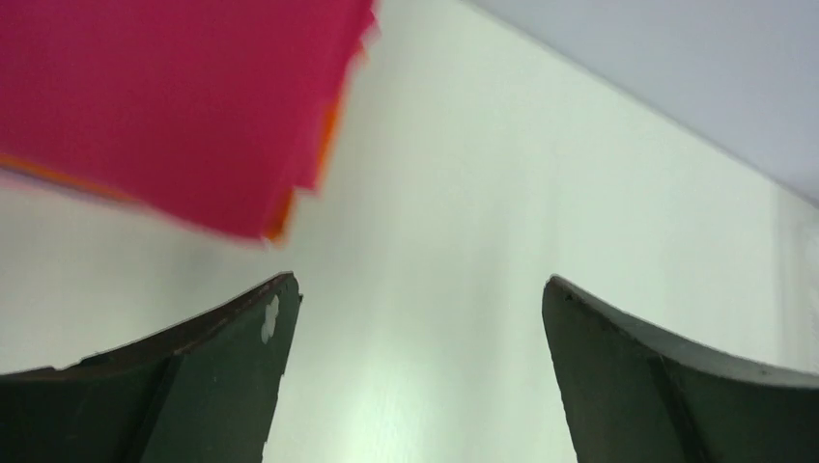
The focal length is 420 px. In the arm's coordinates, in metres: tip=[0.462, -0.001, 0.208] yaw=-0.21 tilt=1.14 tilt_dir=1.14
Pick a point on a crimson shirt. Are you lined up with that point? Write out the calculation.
Crimson shirt: at (183, 96)
Going straight down, the gripper lands at: (308, 306)
Gap right in the picture ≈ -0.092 m
Gap up in the picture ≈ 0.108 m
Picture right, in the arm's axes = (cos(yaw), sin(yaw)) = (cos(-0.21), sin(-0.21)) = (0.978, -0.208)
Picture up, in the arm's axes = (-sin(yaw), cos(yaw)) = (0.208, 0.978)
Move = gap right × picture right + gap up × picture up = -0.092 × (0.978, -0.208) + 0.108 × (0.208, 0.978) = (-0.068, 0.125) m
New position = tip + move = (0.462, -0.001) + (-0.068, 0.125) = (0.394, 0.124) m
Length of the move = √((-0.068)² + 0.125²) = 0.142 m
Lined up (within 0.02 m)? 0.142 ≥ 0.02, so no
